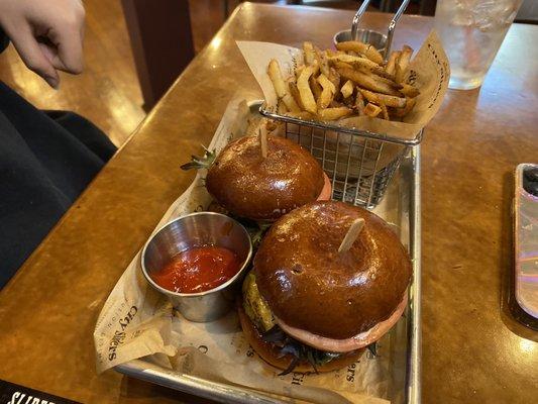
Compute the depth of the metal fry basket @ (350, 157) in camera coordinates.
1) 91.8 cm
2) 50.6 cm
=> 2
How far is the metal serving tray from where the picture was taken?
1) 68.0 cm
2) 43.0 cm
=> 2
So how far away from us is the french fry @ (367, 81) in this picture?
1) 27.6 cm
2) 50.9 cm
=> 2
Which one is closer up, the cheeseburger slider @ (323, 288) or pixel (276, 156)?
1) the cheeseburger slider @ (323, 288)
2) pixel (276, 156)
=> 1
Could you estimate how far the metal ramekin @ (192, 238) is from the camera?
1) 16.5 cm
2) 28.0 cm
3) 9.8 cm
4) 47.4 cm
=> 4
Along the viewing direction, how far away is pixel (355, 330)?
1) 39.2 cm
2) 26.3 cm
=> 1
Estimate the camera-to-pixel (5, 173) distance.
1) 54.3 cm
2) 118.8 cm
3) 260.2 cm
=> 1
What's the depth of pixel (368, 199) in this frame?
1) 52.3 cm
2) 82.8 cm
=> 1
